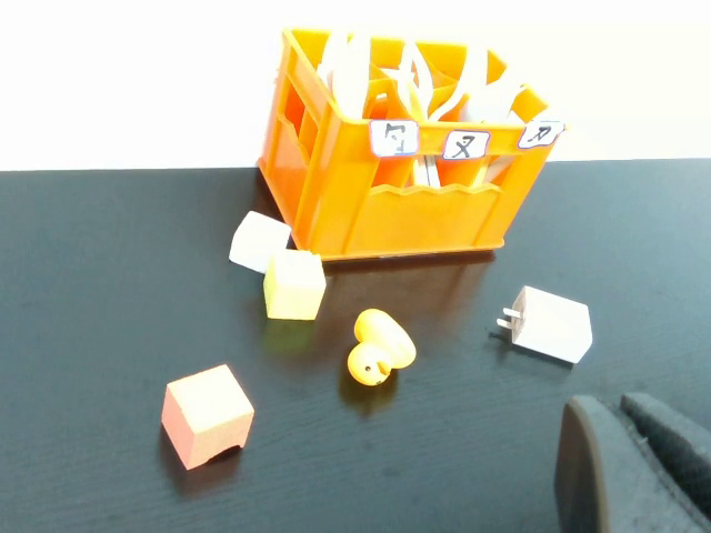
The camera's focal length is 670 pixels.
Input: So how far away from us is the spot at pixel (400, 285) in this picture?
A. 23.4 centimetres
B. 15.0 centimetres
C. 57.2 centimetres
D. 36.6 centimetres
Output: C
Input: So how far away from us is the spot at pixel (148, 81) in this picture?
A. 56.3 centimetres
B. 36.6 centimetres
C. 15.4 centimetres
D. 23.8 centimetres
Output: A
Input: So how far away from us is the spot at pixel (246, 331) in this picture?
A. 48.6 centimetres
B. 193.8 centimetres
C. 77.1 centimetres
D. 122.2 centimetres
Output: A
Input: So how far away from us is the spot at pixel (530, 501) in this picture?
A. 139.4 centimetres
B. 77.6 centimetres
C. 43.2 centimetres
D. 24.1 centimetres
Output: C
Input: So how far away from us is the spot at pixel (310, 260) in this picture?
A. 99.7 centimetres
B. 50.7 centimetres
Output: B
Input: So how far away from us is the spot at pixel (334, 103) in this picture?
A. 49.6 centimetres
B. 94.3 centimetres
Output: A
